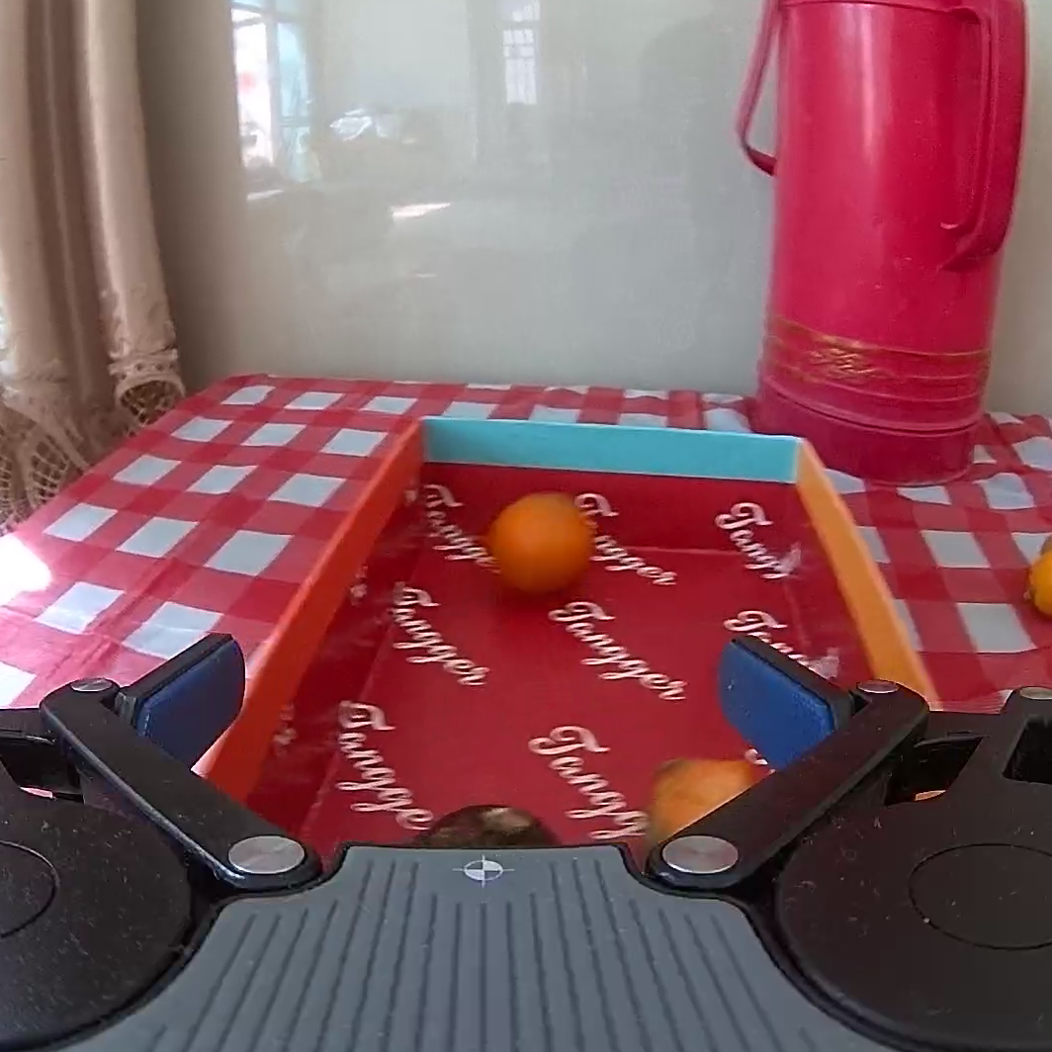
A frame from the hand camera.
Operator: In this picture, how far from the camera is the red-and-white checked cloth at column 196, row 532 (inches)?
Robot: roughly 13.8in
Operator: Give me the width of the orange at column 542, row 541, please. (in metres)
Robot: roughly 0.039m
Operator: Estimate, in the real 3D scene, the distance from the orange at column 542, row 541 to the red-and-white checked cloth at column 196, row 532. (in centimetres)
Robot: roughly 18.0cm
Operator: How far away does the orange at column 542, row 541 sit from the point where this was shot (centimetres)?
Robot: roughly 28.0cm
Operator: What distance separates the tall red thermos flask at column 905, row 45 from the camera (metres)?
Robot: roughly 0.282m
